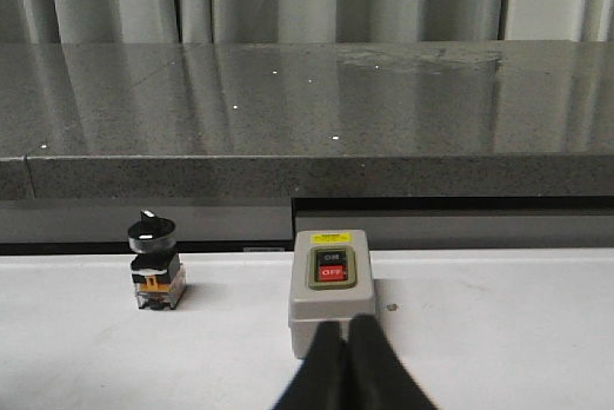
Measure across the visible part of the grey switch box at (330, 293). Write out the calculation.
Real size ≈ 5.7 cm
Endpoints: (291, 294), (374, 292)
Size in pixels = √((374 − 291)² + (294 − 292)²) = 83 px
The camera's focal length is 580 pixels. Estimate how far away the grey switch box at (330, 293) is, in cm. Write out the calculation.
Distance from the camera = focal length × real size / size in pixels = 580 × 5.7 / 83 = 39.8 cm
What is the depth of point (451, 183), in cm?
52.3
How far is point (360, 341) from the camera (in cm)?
10.0
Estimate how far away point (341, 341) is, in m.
0.101
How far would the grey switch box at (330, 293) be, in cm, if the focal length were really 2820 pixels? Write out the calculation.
Distance from the camera = focal length × real size / size in pixels = 2820 × 5.7 / 83 = 193.7 cm
